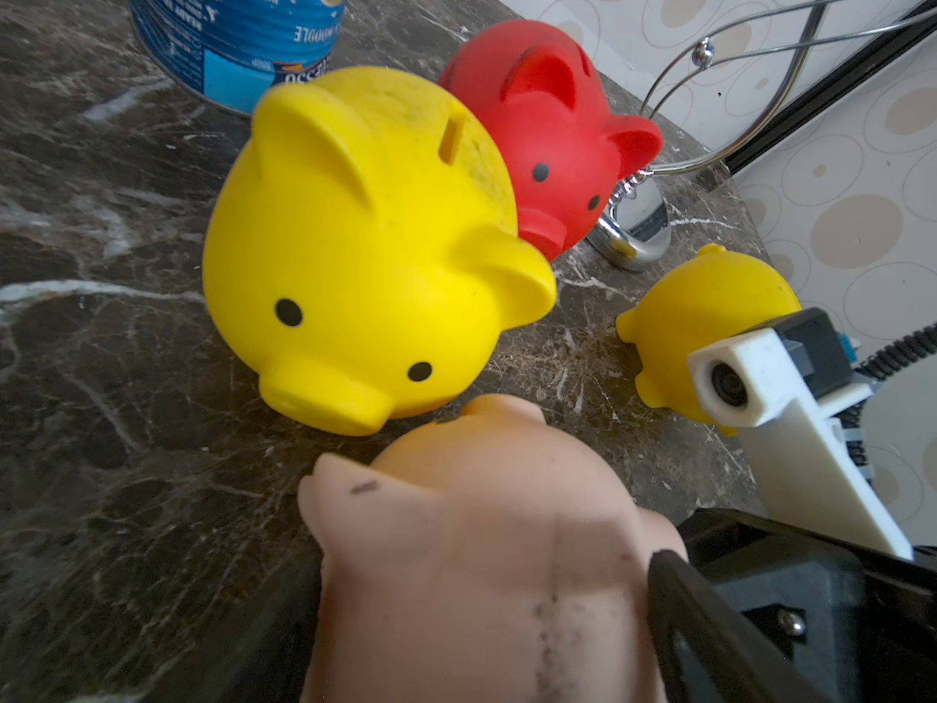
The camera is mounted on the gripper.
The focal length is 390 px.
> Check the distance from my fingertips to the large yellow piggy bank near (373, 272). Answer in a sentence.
The distance from the fingertips to the large yellow piggy bank near (373, 272) is 7.5cm.
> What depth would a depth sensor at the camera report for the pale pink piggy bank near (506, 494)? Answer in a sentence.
The distance between the camera and the pale pink piggy bank near (506, 494) comes out to 9.3cm.
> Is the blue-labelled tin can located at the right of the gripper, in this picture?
No
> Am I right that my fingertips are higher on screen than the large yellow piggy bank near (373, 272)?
No.
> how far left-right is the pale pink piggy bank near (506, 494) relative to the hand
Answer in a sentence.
The lateral move that lines the hand up with the pale pink piggy bank near (506, 494) is 0.6cm right.
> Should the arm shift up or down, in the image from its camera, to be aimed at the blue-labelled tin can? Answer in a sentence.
To line up on the blue-labelled tin can, the camera view shows the gripper should go up.
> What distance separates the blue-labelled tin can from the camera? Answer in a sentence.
From the viewpoint of this photo, the blue-labelled tin can is 16.7cm away.
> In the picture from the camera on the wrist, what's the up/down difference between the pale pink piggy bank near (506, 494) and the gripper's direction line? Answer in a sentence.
In the wrist view, the vertical jog that puts the tool tip in line with the pale pink piggy bank near (506, 494) is 1.8cm up.
